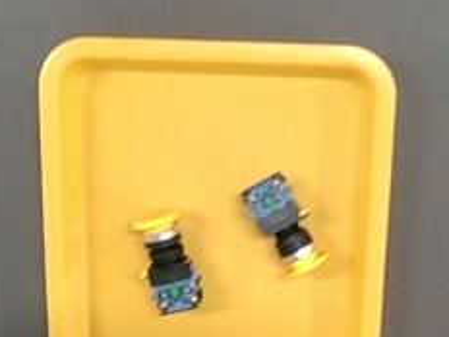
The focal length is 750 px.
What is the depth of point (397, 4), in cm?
56.1
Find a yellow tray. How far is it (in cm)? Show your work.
Pixel: (153, 126)
Opposite edges: (45, 244), (384, 256)
Size in the image = sqrt((384 - 45)**2 + (256 - 244)**2) = 339 px
Physical size ~ 26.4 cm
Distance = focal length * physical size / size in the image = 750 * 26.4 / 339 = 58.4 cm
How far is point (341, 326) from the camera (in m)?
0.622
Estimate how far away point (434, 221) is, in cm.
59.8
